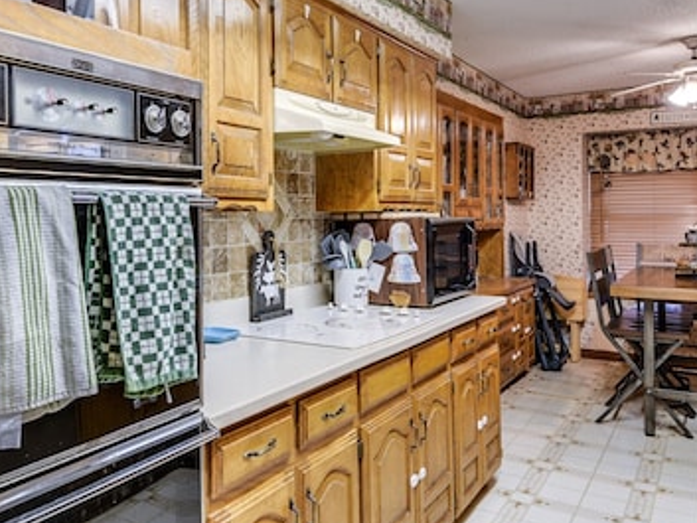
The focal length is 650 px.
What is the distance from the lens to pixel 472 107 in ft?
15.7

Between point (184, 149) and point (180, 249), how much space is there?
208 millimetres

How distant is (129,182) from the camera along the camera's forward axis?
1123 millimetres

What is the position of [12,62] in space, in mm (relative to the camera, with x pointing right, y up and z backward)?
(-496, 294, -884)

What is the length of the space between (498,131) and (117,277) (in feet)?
15.8

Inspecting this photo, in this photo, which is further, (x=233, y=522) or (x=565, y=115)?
(x=565, y=115)

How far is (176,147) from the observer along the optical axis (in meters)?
1.21

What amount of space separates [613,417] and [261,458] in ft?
11.5

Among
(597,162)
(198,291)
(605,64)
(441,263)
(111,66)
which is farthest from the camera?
(597,162)

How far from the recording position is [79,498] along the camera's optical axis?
1.01 metres

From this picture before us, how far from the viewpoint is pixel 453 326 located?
2.65 m

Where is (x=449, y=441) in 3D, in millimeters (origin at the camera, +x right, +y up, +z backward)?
(376, -693, -2652)

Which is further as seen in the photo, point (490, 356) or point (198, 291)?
point (490, 356)

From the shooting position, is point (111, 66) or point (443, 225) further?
point (443, 225)

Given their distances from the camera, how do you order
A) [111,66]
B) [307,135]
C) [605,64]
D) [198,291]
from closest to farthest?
[111,66]
[198,291]
[307,135]
[605,64]

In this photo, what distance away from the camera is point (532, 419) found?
4425 millimetres

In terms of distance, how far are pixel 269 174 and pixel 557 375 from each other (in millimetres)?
4194

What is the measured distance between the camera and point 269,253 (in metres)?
2.55

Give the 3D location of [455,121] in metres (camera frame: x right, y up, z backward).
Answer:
(0.72, 0.98, -4.55)

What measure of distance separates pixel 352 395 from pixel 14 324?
1197 millimetres

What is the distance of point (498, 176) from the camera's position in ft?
18.0

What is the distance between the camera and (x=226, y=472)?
1436 millimetres

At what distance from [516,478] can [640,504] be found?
0.54m
